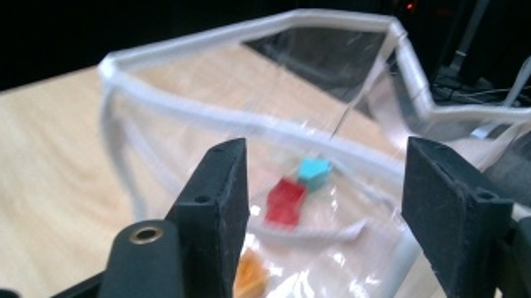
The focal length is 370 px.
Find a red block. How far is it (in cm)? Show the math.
Pixel: (288, 192)
Endpoints: (267, 197), (299, 207)
Apparent size = sqrt((299 - 267)^2 + (207 - 197)^2) = 34 px
Real size ≈ 3.6 cm
Distance from the camera = focal length * real size / apparent size = 370 * 3.6 / 34 = 39.2 cm
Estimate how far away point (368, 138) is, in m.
0.502
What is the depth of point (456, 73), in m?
2.097
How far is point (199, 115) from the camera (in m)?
0.177
